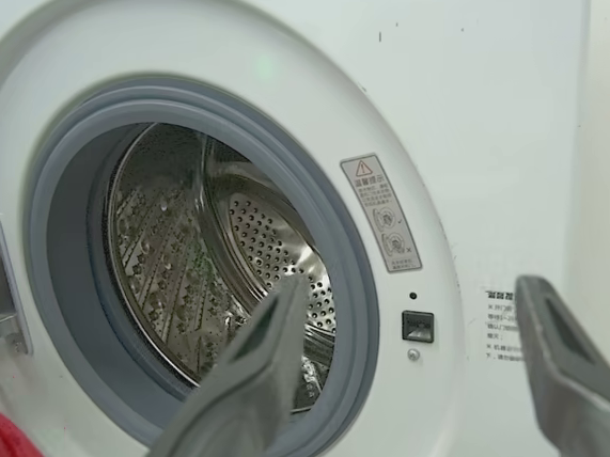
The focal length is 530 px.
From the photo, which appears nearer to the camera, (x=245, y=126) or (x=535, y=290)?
(x=535, y=290)

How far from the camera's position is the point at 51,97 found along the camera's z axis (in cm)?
46.0

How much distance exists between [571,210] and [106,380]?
0.451m

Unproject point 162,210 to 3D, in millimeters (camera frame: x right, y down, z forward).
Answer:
(-202, -24, 812)

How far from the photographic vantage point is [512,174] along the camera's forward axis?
0.928 feet

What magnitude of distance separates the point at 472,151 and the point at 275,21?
145 millimetres

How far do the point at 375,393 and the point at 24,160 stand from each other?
1.174 ft

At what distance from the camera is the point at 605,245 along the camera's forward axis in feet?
2.661

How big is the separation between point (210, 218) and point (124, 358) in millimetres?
345

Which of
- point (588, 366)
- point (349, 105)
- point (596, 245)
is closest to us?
point (588, 366)

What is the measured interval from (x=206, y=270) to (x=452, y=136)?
0.617 meters

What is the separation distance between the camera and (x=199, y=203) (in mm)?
872

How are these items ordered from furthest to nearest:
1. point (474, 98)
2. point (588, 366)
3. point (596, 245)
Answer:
point (596, 245), point (474, 98), point (588, 366)

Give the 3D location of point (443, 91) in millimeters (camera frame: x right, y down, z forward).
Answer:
(78, -78, 291)

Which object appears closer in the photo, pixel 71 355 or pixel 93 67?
pixel 93 67

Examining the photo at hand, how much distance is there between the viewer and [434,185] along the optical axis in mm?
306

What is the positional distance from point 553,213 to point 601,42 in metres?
0.632

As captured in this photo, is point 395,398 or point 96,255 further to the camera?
point 96,255

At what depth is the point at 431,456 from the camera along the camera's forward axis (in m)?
0.362

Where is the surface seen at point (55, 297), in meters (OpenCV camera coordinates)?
(-0.227, 0.065, 0.525)

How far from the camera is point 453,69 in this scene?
11.26 inches

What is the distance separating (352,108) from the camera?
336 millimetres

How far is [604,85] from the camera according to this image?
0.769 meters
